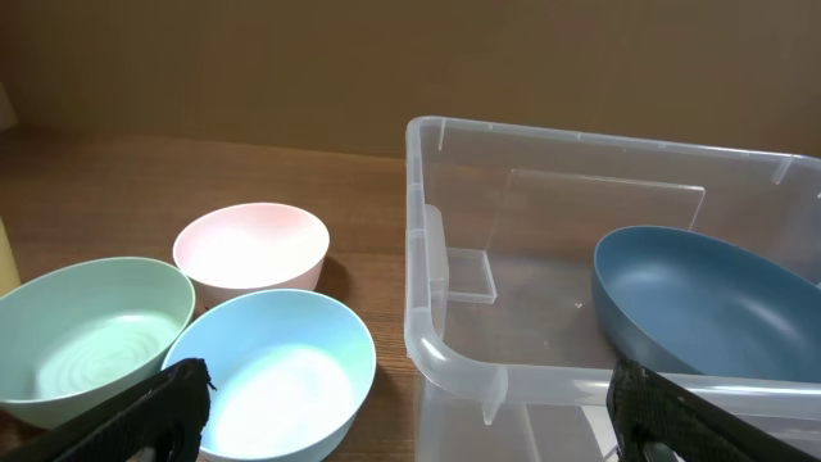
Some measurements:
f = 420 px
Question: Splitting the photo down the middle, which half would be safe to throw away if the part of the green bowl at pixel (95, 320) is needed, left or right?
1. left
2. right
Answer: 2

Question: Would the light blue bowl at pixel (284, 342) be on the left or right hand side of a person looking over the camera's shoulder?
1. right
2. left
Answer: 2

